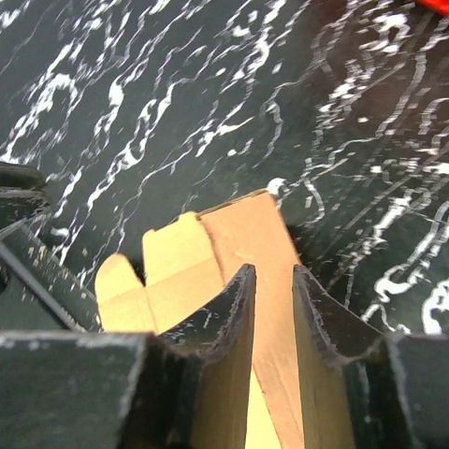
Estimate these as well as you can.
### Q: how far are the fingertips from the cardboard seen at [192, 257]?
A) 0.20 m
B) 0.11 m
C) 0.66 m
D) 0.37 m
A)

